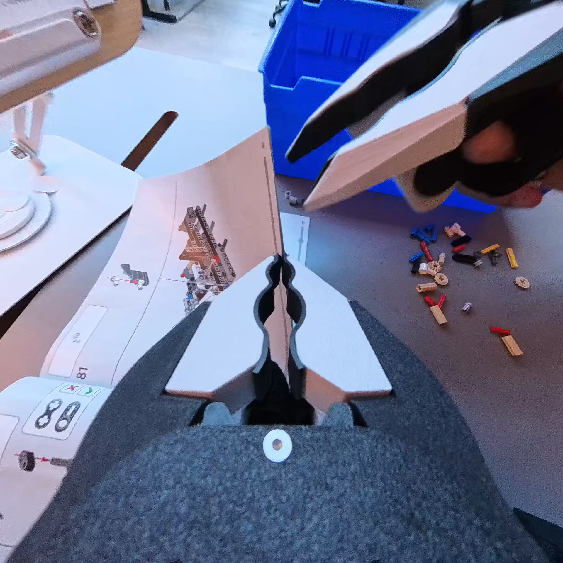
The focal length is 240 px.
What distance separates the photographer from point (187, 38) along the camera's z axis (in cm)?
206.8

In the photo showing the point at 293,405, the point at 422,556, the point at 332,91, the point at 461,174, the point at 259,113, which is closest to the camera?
the point at 422,556

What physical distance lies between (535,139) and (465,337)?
167 mm

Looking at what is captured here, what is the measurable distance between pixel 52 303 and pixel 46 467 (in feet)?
0.402

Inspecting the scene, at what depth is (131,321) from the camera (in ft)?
0.619

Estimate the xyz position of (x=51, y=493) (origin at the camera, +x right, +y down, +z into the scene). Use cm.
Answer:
(-12.0, 11.0, 12.3)

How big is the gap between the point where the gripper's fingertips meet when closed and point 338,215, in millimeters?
138

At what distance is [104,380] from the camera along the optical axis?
0.167m

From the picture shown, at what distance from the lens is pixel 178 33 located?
209.8cm

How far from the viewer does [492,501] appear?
0.149 feet

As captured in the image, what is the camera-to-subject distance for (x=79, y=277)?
0.206 metres

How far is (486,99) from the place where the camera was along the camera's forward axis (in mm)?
77

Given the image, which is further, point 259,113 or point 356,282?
point 259,113

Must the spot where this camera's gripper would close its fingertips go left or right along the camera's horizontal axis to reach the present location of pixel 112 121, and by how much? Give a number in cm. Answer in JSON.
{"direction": "left", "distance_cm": 21.9}

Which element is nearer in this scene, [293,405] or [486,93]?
[486,93]

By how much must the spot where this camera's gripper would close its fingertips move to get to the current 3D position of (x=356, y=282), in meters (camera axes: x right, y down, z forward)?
(0.071, 0.015, 0.071)

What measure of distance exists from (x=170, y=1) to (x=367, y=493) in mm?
3839

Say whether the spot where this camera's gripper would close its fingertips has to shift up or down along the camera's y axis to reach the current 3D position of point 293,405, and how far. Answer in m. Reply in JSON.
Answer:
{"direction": "down", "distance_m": 0.102}

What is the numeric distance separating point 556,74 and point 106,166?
1.131ft

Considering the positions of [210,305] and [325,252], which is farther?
[325,252]

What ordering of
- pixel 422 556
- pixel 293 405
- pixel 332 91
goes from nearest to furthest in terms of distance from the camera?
1. pixel 422 556
2. pixel 293 405
3. pixel 332 91

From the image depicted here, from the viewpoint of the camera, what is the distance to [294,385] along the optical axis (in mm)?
81

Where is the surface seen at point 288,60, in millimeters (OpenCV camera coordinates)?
(9, -268, 287)

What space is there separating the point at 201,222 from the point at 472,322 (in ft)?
0.876

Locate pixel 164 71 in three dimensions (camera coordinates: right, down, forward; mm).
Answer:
(-185, -331, 372)

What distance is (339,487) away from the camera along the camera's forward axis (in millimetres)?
44
